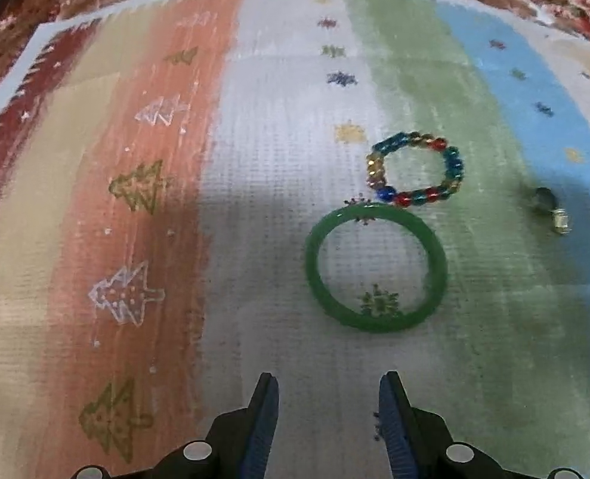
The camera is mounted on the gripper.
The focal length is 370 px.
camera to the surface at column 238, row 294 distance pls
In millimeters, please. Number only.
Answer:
177
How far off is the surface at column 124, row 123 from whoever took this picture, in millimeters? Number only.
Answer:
246
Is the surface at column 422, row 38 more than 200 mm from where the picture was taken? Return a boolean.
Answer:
True
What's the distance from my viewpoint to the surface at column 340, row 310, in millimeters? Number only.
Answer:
172
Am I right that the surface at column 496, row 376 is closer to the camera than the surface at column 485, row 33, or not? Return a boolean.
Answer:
True
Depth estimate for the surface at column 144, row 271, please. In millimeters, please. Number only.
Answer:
184
